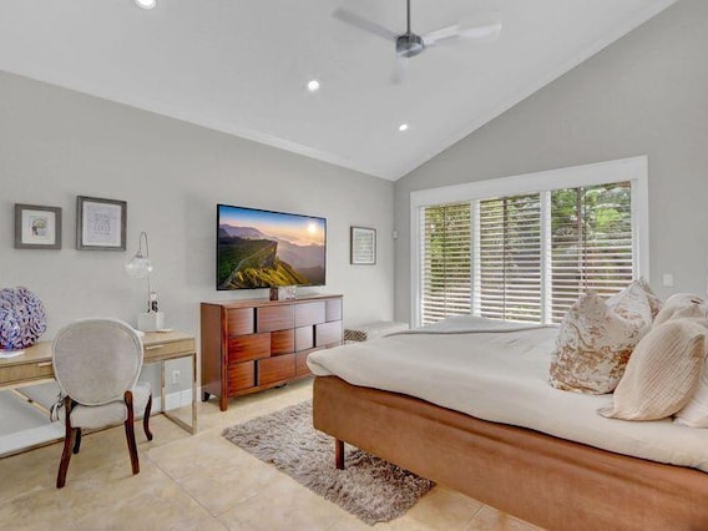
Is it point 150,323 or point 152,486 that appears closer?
point 152,486

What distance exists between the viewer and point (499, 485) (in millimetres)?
1646

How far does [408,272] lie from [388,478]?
3.74 meters

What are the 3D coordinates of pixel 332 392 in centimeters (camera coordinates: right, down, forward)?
(-13, 76, 237)

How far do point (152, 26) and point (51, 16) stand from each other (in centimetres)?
57

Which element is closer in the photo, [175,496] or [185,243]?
[175,496]

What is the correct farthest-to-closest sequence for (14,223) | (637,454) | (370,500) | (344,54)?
(344,54)
(14,223)
(370,500)
(637,454)

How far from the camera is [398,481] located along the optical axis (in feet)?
7.47

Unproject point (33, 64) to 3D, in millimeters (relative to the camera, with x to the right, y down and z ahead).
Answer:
(-2209, -1387, 2765)

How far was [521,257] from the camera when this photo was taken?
4.70 meters

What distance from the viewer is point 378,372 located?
7.06ft

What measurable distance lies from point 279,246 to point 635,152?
3736 mm

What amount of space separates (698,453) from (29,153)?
3968 mm

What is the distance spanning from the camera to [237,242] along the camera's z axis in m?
3.91

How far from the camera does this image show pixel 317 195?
484 centimetres

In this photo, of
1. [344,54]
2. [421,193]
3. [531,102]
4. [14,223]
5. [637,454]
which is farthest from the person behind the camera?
[421,193]

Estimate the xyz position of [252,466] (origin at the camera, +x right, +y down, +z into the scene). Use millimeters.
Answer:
(-642, 1277, 2525)

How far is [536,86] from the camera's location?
4.50 meters

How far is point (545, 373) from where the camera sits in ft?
6.25

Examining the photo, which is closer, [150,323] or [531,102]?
[150,323]

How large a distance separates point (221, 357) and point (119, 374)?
1151mm

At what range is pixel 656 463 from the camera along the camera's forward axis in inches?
51.7

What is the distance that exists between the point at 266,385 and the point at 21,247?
7.16 feet
